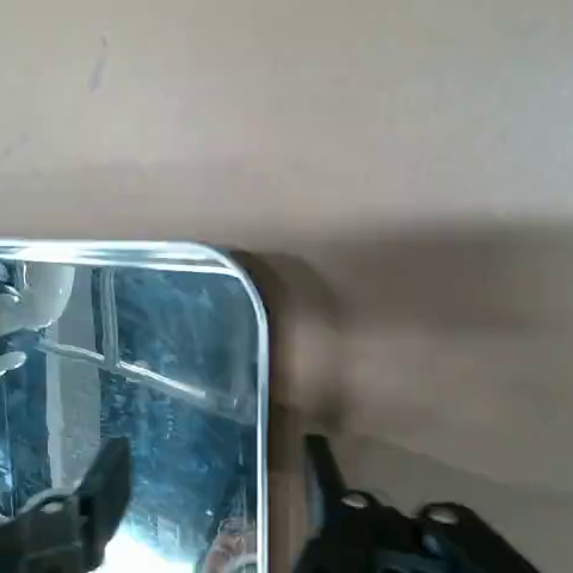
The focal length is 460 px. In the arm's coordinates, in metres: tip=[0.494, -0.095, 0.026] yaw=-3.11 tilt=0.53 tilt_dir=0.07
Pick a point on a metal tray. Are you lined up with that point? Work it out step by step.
Metal tray: pixel (30, 351)
Going straight down, the gripper lands at: (253, 424)
Gap right in the image ≈ -0.134 m
Gap up in the image ≈ 0.011 m
Image right, in the arm's axes = (cos(yaw), sin(yaw)) = (cos(-3.11), sin(-3.11)) = (-1.000, -0.032)
Image up, in the arm's axes = (-sin(yaw), cos(yaw)) = (0.032, -1.000)
Move = gap right * image right + gap up * image up = -0.134 * (-1.000, -0.032) + 0.011 * (0.032, -1.000) = (0.134, -0.007) m
New position = tip + move = (0.494, -0.095) + (0.134, -0.007) = (0.628, -0.102) m
Distance to move = sqrt(0.134^2 + (-0.007)^2) = 0.134 m
Lined up (within 0.02 m)? 0.134 >= 0.02, so no
